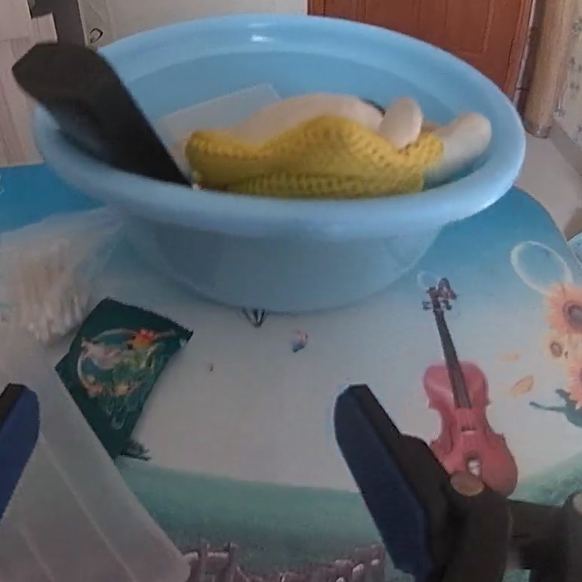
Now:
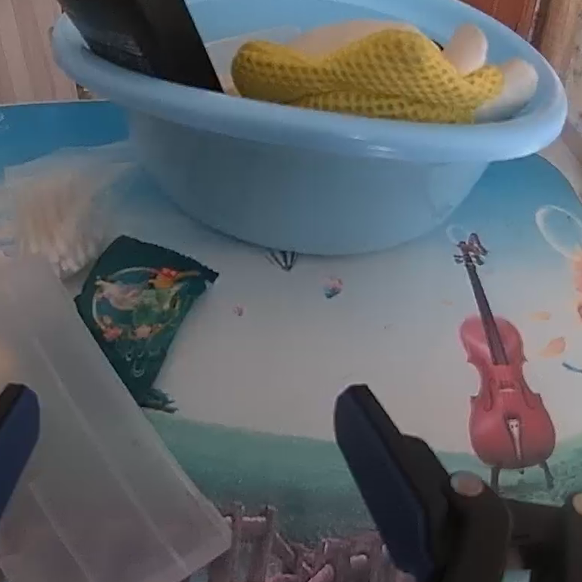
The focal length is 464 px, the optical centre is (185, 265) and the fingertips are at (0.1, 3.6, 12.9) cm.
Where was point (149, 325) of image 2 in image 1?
[127, 383]
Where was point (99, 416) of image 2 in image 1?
[75, 467]
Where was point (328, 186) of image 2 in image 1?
[282, 256]
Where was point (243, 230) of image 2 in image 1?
[215, 292]
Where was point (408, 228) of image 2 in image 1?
[375, 280]
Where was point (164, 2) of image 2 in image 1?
[114, 106]
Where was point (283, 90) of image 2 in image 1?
[231, 172]
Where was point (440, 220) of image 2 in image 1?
[407, 268]
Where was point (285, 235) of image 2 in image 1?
[254, 296]
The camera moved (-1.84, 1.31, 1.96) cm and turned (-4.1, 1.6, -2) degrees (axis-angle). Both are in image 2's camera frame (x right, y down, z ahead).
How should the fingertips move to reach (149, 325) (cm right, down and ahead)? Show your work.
Match in image 1: (127, 383)
Lens distortion: small
Without the rotation = (127, 383) rotated by (4.1, -1.6, 2) degrees = (111, 346)
Parallax in x = 111 - 149 = -38 px
Pixels from centre = 111 - 185 = -74 px
Depth = (focal length * move right - pixels from centre * move ahead) / parallax = (464 * (-1.84) - (-74) * 1.96) / (-38) = (-853.76 - (-145.04)) / (-38) = -708.72 / (-38) = 18.7 cm
Right of the camera = (x - centre x) * depth / focal length = (149 - 185) * 18.7 / 464 = -1.5 cm
Down from the camera = (y - centre y) * depth / focal length = (325 - 265) * 18.7 / 464 = 2.4 cm
Offset = (right, down, depth) - fingertips = (-1.5, 2.4, 18.7) - (0.1, 3.6, 12.9) = (-1.6, -1.2, 5.8) cm
Is that point where the fingertips would close? no
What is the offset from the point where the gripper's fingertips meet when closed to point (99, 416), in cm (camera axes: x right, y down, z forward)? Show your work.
Match in image 1: (75, 467)
Lens distortion: too large to triangulate
Estimated depth ≈ 12.2 cm
Right of the camera ≈ -2.4 cm
Down from the camera ≈ 4.2 cm
Offset = (right, down, depth) - fingertips = (-2.4, 4.2, 12.2) - (0.1, 3.6, 12.9) = (-2.5, 0.6, -0.7) cm
Is that point where the fingertips would close? maybe
